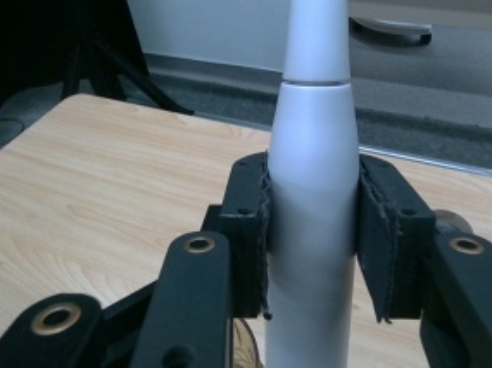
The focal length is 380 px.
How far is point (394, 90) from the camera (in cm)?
142.5
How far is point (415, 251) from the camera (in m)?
0.074
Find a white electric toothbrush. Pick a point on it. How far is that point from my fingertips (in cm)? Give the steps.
Where the fingertips would meet: at (307, 182), depth ≈ 11.2 cm
White electric toothbrush: at (313, 204), depth ≈ 8.7 cm
Forward = object depth - fingertip depth = 8.7 - 11.2 = -2.5 cm
Right of the fingertips ≈ -0.1 cm
Down from the fingertips ≈ 0.4 cm
Straight-line distance = √(forward² + right² + down²) = √((-2.5)² + (-0.1)² + 0.4²) = 2.5 cm
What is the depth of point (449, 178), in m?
0.405
